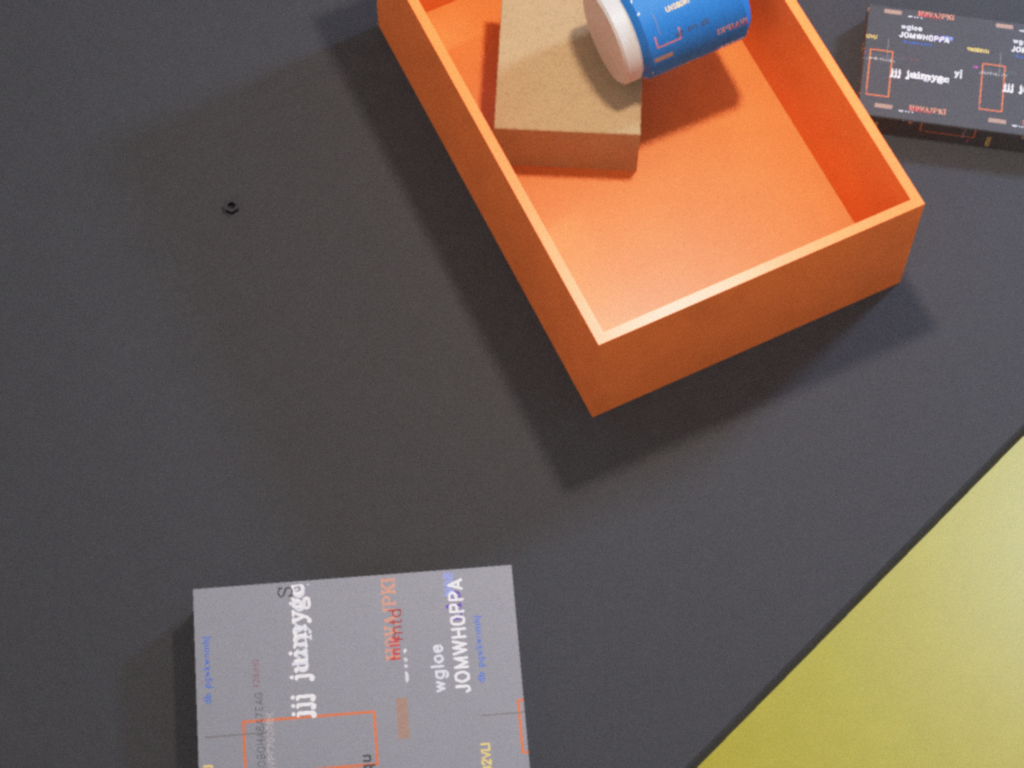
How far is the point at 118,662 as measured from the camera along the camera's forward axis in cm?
175.6

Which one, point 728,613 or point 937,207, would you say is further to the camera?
point 937,207

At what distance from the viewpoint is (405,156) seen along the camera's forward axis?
76.14 inches

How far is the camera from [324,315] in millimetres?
1874

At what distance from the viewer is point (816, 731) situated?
2707 mm

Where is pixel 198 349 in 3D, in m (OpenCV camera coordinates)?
(-0.233, -0.026, 1.861)

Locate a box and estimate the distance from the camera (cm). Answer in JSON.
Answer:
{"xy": [561, 92], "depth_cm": 189.3}

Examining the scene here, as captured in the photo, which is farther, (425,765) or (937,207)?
(937,207)

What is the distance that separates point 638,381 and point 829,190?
23.3 centimetres

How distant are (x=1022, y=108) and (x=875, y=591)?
956mm

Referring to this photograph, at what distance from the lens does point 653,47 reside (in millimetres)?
1836

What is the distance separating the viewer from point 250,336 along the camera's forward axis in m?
1.866

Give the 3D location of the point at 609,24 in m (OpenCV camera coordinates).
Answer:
(0.072, -0.264, 1.834)

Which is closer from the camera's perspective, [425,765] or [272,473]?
[425,765]

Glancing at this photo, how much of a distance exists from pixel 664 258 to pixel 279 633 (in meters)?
0.417

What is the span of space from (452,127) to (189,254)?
8.72 inches

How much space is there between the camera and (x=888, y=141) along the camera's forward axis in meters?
1.943

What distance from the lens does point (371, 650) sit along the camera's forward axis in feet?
5.673
